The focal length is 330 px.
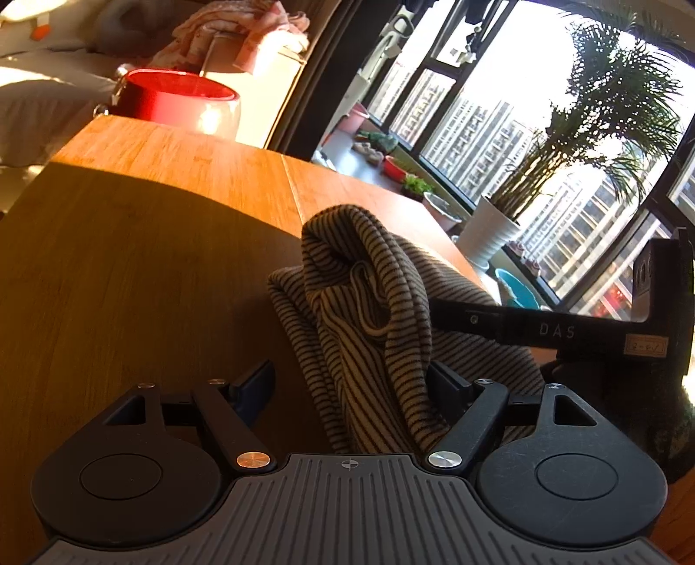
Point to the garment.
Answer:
(360, 304)

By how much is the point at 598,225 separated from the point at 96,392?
2227 mm

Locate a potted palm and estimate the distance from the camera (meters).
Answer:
(491, 243), 1.808 meters

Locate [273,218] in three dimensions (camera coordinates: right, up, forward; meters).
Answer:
(-0.070, 0.065, 0.297)

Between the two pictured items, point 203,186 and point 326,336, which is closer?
point 326,336

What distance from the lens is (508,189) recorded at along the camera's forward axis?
1.753 metres

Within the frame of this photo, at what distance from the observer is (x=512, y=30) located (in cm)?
192.3

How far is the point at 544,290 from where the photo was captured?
179.1 centimetres

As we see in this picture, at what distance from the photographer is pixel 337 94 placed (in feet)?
4.118

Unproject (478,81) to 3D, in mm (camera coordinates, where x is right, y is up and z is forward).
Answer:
(1152, 1829, 2314)

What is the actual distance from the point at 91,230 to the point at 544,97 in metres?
2.697

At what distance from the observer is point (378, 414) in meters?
0.124

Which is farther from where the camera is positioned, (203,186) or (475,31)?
(475,31)

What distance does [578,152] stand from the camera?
1445 mm

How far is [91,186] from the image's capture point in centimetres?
20.1

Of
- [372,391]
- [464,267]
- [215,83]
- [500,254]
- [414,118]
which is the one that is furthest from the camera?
[414,118]

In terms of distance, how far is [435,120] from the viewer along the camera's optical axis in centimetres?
271.3

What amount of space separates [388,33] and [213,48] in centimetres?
128.4

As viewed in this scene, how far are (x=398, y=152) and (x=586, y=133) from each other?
1.879 meters
